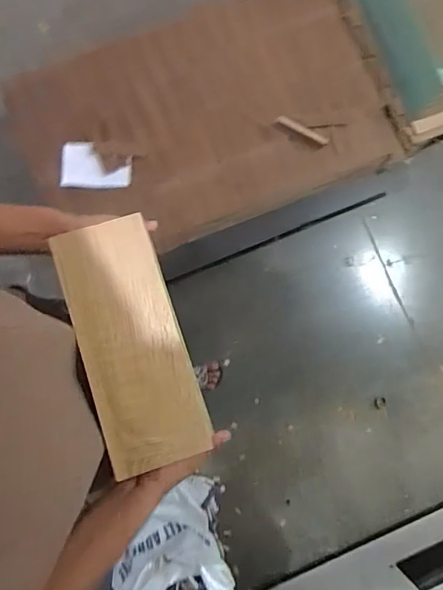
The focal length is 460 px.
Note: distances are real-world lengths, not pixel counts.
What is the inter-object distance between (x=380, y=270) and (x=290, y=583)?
1128 mm

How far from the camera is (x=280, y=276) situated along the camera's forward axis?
1.750 metres

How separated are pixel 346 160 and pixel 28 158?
1161 millimetres

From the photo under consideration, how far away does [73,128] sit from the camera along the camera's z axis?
1.687 m

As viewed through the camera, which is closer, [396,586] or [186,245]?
[396,586]

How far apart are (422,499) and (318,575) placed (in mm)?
500

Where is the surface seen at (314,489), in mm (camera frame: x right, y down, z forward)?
(334, 703, 1678)

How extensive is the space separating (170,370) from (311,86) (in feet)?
4.254

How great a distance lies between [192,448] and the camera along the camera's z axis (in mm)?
540

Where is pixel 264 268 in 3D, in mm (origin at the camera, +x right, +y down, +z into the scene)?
(161, -101, 1750)

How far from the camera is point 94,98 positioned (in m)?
1.647

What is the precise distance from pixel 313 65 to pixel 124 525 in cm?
148.2

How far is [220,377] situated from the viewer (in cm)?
165.6

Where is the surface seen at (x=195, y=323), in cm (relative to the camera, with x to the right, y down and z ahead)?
(-9.2, 10.5, 167.6)

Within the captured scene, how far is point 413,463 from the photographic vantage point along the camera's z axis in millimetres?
1768

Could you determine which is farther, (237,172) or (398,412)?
(398,412)

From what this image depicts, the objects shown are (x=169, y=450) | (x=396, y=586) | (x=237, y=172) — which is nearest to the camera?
(x=169, y=450)

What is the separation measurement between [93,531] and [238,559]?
46.35 inches

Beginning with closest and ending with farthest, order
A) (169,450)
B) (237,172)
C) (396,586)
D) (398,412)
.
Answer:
(169,450)
(396,586)
(237,172)
(398,412)

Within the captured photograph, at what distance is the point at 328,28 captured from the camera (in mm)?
1537

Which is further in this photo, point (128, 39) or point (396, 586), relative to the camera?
point (128, 39)

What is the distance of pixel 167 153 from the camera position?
1514mm

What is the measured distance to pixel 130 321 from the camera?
548 mm
